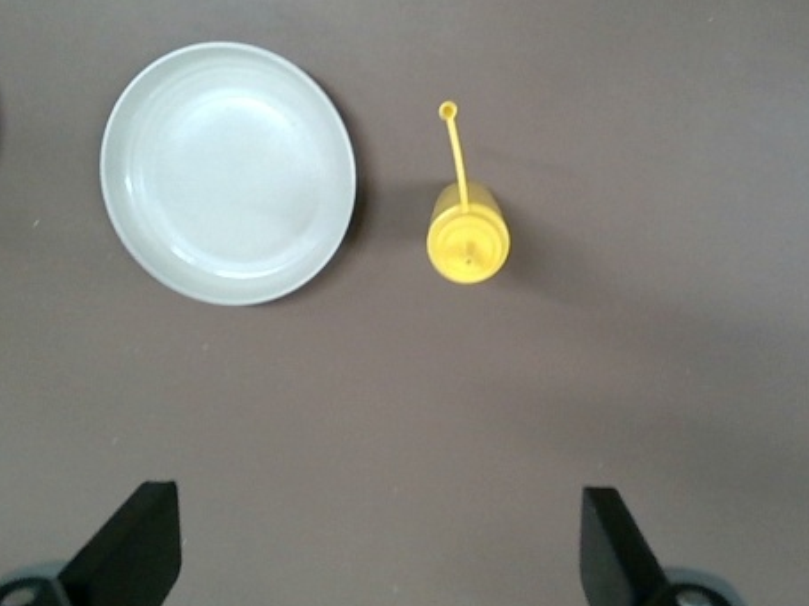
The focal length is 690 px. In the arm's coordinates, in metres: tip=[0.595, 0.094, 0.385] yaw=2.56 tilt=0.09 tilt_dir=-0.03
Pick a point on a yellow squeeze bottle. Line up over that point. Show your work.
Yellow squeeze bottle: at (468, 239)
Where the gripper would land: (450, 247)
Error right in the picture: about 0.016 m
Error up in the picture: about 0.028 m
Picture right, in the arm's axes = (cos(yaw), sin(yaw)) = (cos(2.56), sin(2.56)) = (-0.836, 0.549)
Picture up, in the arm's axes = (-sin(yaw), cos(yaw)) = (-0.549, -0.836)
Move = error right * picture right + error up * picture up = 0.016 * (-0.836, 0.549) + 0.028 * (-0.549, -0.836) = (-0.029, -0.015) m
New position = tip + move = (0.595, 0.094) + (-0.029, -0.015) = (0.566, 0.079) m
Distance to move = sqrt((-0.029)^2 + (-0.015)^2) = 0.033 m
Lined up to begin with (within 0.02 m)? 0.033 >= 0.02, so no
